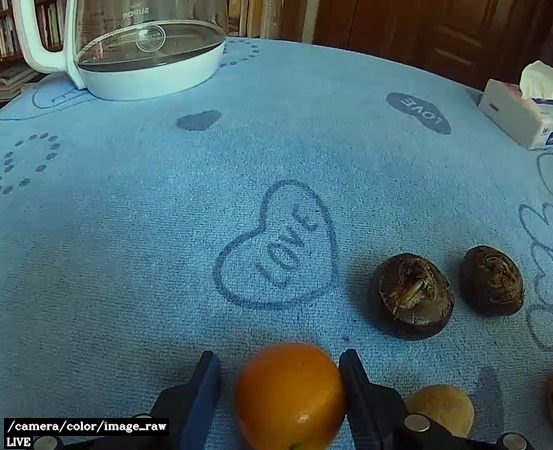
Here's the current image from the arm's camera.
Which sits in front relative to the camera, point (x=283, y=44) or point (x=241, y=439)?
point (x=241, y=439)
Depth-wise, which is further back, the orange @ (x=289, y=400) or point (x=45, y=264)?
point (x=45, y=264)
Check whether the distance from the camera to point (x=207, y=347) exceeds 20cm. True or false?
False
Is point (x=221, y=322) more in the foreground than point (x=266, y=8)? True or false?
True
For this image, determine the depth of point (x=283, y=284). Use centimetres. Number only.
15.1
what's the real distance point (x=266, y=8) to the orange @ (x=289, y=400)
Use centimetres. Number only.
113.2
